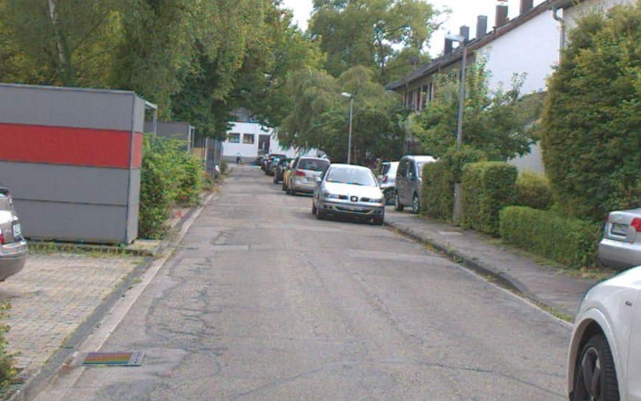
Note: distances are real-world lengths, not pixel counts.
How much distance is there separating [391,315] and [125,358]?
3.64m

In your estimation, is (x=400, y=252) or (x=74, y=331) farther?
(x=400, y=252)

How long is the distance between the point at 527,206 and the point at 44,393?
1551 centimetres

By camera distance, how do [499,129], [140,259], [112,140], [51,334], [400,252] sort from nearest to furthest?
[51,334], [140,259], [112,140], [400,252], [499,129]

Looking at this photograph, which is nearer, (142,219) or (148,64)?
(142,219)

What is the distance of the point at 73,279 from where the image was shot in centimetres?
1375

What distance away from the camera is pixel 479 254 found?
65.2ft

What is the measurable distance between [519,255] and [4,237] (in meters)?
11.0

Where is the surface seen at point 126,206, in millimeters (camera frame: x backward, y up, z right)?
(-17974, -93, -2970)

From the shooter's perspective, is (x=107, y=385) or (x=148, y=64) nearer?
(x=107, y=385)

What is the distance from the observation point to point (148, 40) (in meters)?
33.6

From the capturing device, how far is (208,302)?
40.3ft

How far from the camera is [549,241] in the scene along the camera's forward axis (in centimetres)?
2030

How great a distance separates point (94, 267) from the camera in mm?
15286

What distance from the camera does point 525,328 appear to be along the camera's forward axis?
39.0ft

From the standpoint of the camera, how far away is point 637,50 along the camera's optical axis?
18.5 m

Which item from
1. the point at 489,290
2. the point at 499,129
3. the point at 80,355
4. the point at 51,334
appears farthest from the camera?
the point at 499,129

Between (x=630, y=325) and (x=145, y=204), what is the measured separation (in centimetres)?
1604

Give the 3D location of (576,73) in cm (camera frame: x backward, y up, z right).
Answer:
(-1981, 202, 426)

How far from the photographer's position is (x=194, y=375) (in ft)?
27.3

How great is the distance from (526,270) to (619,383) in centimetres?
1182

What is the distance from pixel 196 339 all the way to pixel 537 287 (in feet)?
24.1

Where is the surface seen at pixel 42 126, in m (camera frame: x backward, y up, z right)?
(-17.86, 1.07, -4.26)
